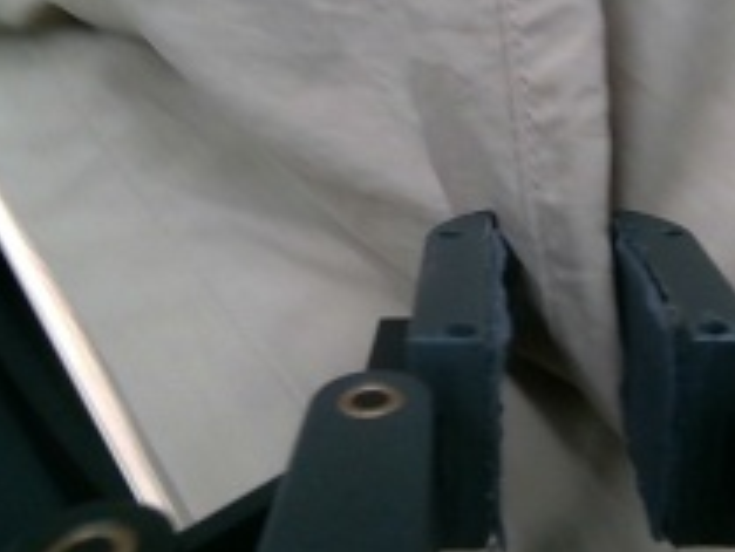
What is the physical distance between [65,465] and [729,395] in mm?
163

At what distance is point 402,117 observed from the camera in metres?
0.132

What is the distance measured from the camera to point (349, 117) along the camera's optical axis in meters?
0.139

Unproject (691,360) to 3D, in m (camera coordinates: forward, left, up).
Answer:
(0.072, -0.032, -0.008)

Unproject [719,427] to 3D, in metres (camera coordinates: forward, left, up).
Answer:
(0.073, -0.035, -0.015)

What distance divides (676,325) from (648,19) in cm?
7.9

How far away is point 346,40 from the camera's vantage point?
135 mm

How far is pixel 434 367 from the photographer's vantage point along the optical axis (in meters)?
0.077

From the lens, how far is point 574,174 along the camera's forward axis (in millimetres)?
106

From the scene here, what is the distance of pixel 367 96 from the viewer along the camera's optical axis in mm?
136

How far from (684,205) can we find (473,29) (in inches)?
1.94

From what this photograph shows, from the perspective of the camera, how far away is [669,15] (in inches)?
5.12

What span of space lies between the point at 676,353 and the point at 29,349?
0.550 feet

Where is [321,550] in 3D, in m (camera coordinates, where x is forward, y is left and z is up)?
(0.056, 0.003, -0.019)

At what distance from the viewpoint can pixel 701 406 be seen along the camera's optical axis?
0.073 m

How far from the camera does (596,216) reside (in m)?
0.104

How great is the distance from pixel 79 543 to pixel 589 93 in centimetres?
8.5
